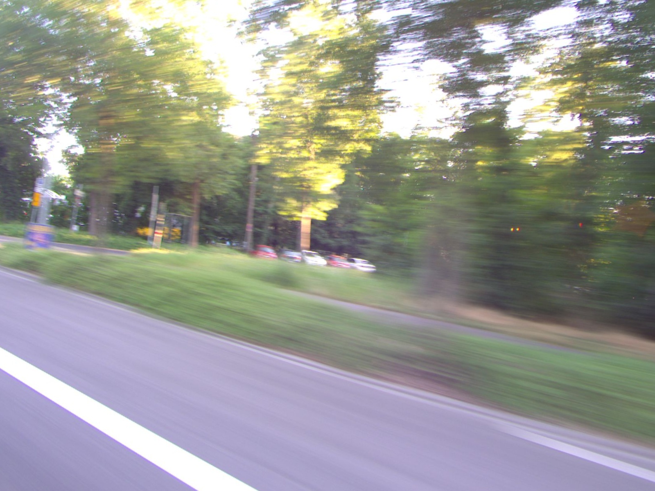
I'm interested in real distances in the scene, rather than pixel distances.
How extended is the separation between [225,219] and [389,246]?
109ft

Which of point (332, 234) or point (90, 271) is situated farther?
point (332, 234)

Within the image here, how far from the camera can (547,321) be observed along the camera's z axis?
13277mm

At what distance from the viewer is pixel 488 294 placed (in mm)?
12874

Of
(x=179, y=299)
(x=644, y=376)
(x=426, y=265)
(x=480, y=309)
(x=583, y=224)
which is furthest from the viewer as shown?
(x=426, y=265)

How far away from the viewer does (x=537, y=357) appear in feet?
17.8

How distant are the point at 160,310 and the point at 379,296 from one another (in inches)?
306

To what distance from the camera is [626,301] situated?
1531 centimetres

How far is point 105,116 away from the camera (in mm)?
10584

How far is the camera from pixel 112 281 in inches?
354

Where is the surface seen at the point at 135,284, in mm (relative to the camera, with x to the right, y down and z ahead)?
(-4010, 784, 8531)

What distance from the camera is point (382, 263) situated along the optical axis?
20411 millimetres

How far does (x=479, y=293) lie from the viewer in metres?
12.8

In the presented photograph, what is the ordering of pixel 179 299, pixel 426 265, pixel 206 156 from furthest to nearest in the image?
pixel 206 156 > pixel 426 265 > pixel 179 299

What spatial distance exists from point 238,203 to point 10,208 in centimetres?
1876

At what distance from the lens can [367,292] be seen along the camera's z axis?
566 inches

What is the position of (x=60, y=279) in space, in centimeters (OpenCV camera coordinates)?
(-629, 78, 967)

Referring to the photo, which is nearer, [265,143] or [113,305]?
[265,143]

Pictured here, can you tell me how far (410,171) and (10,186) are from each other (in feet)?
126

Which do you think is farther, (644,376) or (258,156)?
(258,156)

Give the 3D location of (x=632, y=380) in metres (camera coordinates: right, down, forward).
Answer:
(3.68, 1.57, 4.73)

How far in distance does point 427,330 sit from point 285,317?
235cm

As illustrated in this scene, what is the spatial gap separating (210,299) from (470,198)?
28.1 feet
